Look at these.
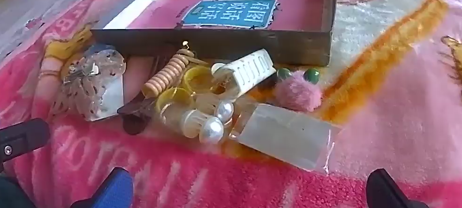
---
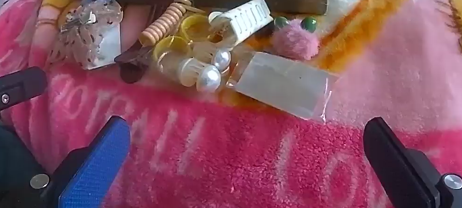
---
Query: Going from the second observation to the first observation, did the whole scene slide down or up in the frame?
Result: down
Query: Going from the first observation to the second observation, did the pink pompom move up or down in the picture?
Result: up
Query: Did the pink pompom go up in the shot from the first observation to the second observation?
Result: yes
